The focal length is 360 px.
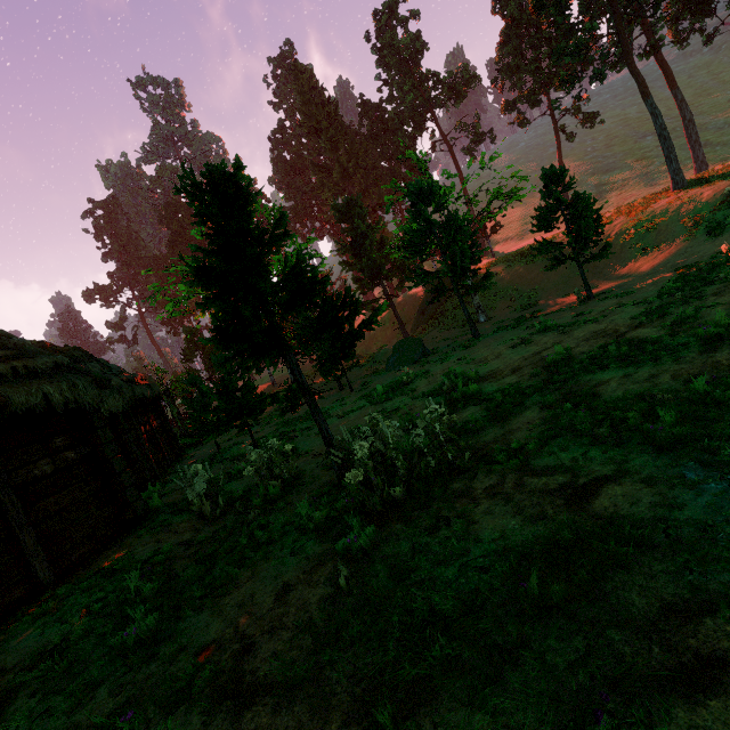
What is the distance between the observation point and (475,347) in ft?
54.7

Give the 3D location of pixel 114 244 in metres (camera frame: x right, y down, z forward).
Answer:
(-39.29, -18.88, 57.28)

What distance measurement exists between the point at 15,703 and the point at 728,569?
6.61 metres

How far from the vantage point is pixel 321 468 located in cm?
822

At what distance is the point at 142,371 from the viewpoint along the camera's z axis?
6500 centimetres

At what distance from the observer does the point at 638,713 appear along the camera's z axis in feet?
5.95

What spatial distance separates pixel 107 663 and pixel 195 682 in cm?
177

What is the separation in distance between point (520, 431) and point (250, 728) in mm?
4769

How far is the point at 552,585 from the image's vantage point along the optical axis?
8.32 ft

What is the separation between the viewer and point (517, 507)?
3.91 meters

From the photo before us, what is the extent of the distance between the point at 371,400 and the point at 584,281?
1130 cm

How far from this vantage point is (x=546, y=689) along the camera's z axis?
210 centimetres

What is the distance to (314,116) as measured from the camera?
46.2 meters

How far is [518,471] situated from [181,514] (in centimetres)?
768

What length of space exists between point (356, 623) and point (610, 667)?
197cm

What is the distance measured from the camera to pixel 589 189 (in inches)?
1881

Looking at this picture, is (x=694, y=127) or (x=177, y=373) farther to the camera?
(x=177, y=373)

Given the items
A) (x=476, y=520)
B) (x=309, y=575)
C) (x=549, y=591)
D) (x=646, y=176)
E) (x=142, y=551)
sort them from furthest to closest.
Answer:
(x=646, y=176), (x=142, y=551), (x=309, y=575), (x=476, y=520), (x=549, y=591)

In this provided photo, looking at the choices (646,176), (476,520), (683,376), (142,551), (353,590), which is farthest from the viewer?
(646,176)

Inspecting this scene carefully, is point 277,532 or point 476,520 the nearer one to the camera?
point 476,520

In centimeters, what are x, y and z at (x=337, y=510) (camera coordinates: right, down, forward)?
(-45, 233, 586)

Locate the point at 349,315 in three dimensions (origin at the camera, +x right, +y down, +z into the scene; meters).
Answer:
(-0.26, -0.83, 6.12)

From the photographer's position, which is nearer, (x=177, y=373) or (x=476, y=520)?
(x=476, y=520)
